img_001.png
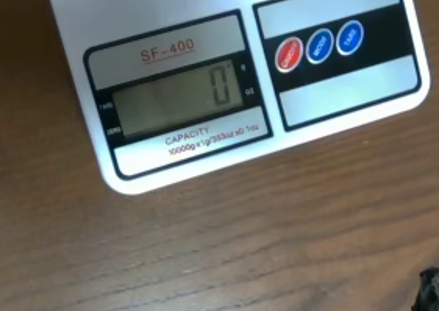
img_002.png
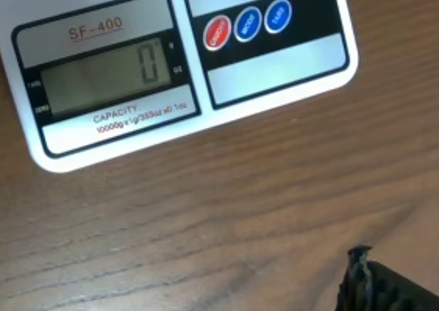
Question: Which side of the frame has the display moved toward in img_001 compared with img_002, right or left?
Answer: right

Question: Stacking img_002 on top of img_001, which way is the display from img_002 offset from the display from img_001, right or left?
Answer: left

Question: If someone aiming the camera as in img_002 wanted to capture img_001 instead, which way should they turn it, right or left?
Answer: left

